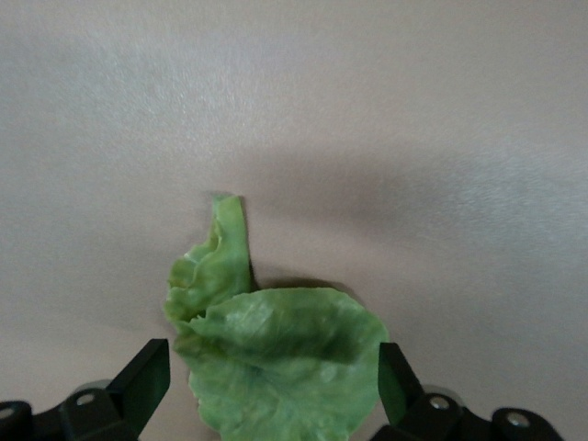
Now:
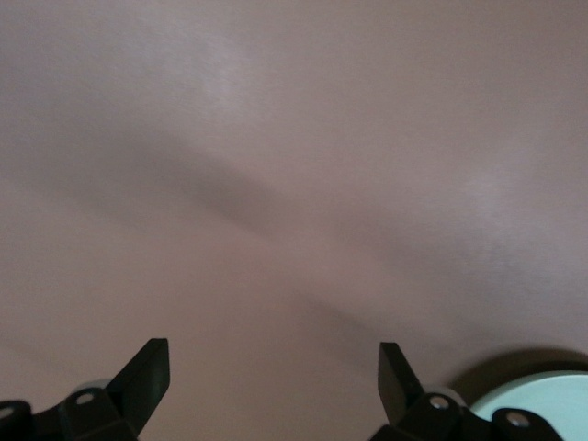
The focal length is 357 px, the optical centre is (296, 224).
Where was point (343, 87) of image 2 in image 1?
[570, 131]
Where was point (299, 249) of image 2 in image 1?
[525, 388]
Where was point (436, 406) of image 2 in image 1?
on the gripper
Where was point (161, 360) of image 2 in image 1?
on the gripper
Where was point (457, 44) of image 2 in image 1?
out of view
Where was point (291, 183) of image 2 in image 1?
[502, 296]
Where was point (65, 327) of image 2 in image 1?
out of view
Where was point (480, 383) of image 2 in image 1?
out of view
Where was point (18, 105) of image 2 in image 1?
[45, 278]
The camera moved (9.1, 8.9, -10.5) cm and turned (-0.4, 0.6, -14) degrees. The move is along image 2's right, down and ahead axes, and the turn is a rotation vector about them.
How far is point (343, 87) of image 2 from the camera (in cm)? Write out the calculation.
Match in image 1: (570, 131)
Lens distortion: small
With the camera's turn undone = (570, 131) rotated by (0.4, -0.6, 14) degrees = (579, 197)
Disparity in x = 579 - 343 = 236 px
Pixels from centre = 579 - 296 = 283 px
Depth = (focal length × move right - pixels from centre × move ahead) / disparity = (357 × 9.1 - 283 × (-10.5)) / 236 = (3248.7 - (-2971.5)) / 236 = 6220.2 / 236 = 26.4 cm
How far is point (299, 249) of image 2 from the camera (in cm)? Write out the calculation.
Match in image 1: (525, 388)
Lens distortion: small
With the camera's turn undone = (525, 388) rotated by (0.4, -0.6, 14) degrees = (473, 434)
Disparity in y = 434 - 249 = 185 px
Pixels from centre = 434 - 224 = 210 px
Depth = (focal length × move down - pixels from centre × move ahead) / disparity = (357 × 8.9 - 210 × (-10.5)) / 185 = (3177.3 - (-2205)) / 185 = 5382.3 / 185 = 29.1 cm
